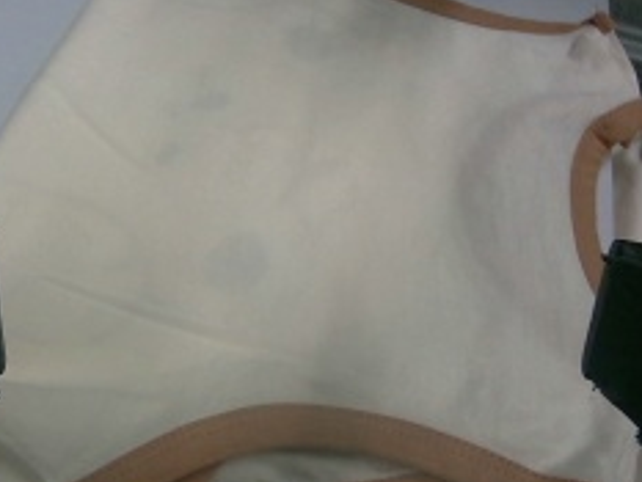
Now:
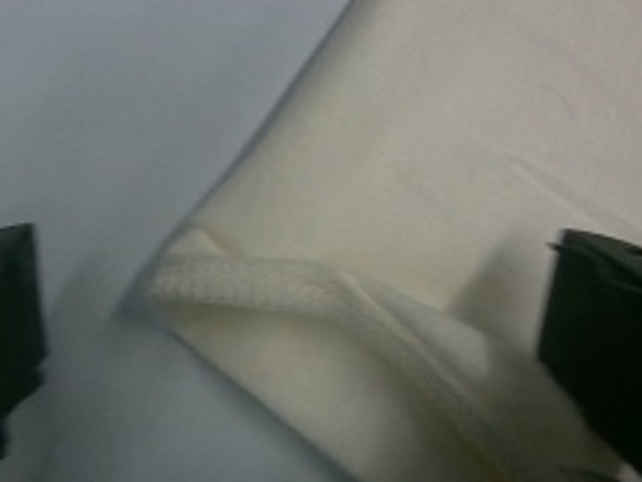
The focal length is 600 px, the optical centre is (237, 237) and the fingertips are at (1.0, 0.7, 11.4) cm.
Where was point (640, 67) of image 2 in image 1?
[138, 199]
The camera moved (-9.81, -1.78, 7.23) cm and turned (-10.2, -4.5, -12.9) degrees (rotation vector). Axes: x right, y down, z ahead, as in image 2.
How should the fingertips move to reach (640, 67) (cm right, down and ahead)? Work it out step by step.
In image 1: (138, 199)
Lens distortion: small
With the camera's turn undone = (138, 199) rotated by (10.2, 4.5, 12.9) degrees = (207, 75)
Parallax in x = 207 - 640 = -433 px
Pixels from centre = 207 - 237 = -30 px
Depth = (focal length * move right - pixels from centre * move ahead) / parallax = (600 * (-9.81) - (-30) * 7.23) / (-433) = (-5886 - (-216.9)) / (-433) = -5669.1 / (-433) = 13.1 cm
Right of the camera = (x - centre x) * depth / focal length = (640 - 237) * 13.1 / 600 = 8.8 cm
Down from the camera = (y - centre y) * depth / focal length = (67 - 237) * 13.1 / 600 = -3.7 cm
From the fingertips = (right, down, depth) - fingertips = (8.8, -3.7, 13.1) - (1.0, 0.7, 11.4) = (7.8, -4.4, 1.7) cm
Would closing now pinch that exact spot? no
